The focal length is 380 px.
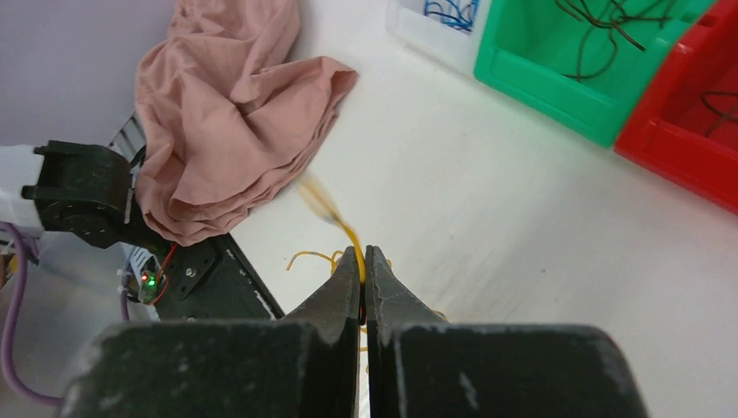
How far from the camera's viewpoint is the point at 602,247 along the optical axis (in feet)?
0.802

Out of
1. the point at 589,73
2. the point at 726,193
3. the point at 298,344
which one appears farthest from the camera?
the point at 589,73

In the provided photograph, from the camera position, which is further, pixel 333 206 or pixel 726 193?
pixel 333 206

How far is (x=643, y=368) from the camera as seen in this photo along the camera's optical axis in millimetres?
214

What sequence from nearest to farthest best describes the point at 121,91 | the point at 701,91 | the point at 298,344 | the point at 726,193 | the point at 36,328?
1. the point at 298,344
2. the point at 726,193
3. the point at 701,91
4. the point at 36,328
5. the point at 121,91

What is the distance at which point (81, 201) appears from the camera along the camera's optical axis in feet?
1.115

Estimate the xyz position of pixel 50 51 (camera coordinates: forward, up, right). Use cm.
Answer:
(54.5, 23.1, -46.3)

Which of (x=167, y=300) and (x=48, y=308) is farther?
(x=48, y=308)

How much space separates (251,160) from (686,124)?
369mm

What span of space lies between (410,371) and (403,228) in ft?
0.950

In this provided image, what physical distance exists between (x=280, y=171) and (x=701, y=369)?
1.164 ft

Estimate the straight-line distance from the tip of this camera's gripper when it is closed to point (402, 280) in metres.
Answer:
0.162

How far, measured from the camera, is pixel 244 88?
43.3 centimetres

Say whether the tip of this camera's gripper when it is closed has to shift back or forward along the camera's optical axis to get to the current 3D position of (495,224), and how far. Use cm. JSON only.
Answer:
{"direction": "forward", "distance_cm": 13.4}

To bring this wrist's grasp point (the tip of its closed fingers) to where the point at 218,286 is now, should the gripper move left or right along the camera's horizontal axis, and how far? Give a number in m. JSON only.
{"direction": "left", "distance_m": 0.156}

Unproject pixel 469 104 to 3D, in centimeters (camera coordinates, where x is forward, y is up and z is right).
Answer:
(33.2, 9.3, 9.1)

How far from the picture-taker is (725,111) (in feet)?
0.768

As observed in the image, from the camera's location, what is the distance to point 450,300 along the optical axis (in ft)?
0.917

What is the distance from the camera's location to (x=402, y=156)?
13.66 inches

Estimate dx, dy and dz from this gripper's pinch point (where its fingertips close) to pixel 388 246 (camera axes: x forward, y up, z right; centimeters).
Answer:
(17.1, -1.4, 2.0)

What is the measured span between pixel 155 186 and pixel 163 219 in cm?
3.8

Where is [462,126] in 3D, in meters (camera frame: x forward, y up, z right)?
(0.328, 0.073, 0.083)

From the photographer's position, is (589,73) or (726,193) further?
(589,73)

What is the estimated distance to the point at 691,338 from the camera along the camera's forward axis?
0.209 m

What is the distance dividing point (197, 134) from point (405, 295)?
1.449 ft

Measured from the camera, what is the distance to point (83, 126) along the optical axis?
0.619 metres

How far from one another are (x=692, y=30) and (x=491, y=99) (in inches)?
5.73
